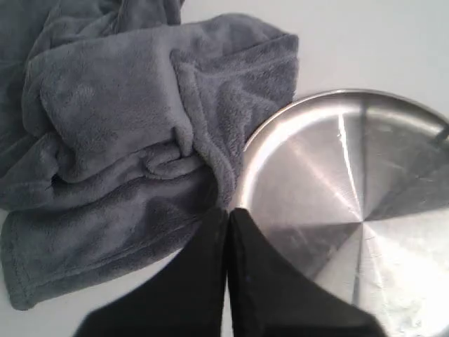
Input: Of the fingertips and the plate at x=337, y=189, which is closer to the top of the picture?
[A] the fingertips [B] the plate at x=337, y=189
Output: B
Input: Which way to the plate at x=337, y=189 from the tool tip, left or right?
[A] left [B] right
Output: B
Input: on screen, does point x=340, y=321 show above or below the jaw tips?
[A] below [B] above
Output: A
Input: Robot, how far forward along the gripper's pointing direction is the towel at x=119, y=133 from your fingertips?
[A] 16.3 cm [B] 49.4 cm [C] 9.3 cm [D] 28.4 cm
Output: A
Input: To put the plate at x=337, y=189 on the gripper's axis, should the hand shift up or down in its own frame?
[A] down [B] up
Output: A
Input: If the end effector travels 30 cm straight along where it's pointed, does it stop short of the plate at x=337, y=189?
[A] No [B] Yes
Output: A
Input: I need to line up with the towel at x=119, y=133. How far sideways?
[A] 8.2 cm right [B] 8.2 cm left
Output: B
